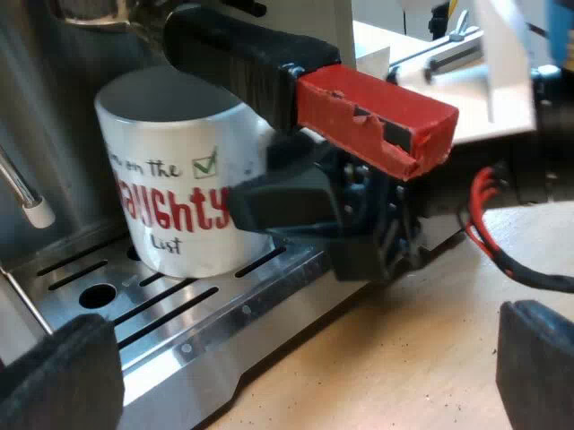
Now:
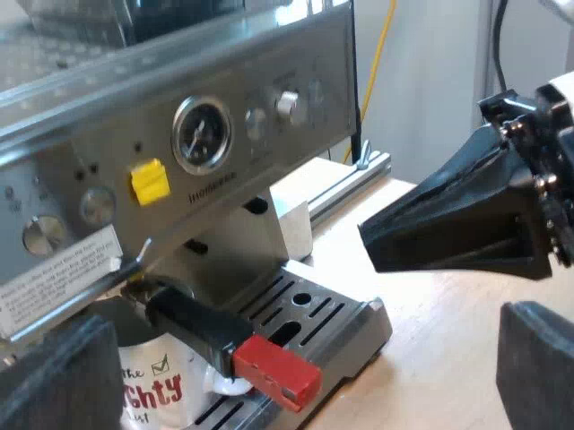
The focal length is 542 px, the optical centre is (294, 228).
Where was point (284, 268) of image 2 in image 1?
hidden
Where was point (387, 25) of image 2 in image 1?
out of view
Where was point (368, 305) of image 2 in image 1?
hidden
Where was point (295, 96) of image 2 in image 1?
out of view
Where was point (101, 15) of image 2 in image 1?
out of view
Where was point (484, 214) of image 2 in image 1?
out of view
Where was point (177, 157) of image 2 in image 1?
out of view
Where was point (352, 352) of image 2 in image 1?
[435, 219]
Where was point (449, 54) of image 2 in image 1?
out of view
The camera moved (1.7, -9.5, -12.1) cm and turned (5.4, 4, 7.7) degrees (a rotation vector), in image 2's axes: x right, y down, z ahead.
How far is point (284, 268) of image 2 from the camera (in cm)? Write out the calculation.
Same point in image 1: hidden, so can't triangulate
Depth ≈ 57.9 cm
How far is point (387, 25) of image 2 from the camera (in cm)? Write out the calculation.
Same point in image 1: out of view, so can't triangulate
Depth ≈ 139.8 cm
